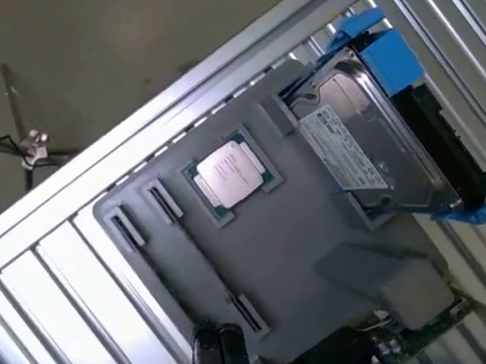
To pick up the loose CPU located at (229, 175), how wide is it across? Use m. 0.051m.
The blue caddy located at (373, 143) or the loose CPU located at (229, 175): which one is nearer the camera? The blue caddy.
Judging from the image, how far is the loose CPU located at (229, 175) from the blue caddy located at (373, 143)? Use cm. 12.2cm.
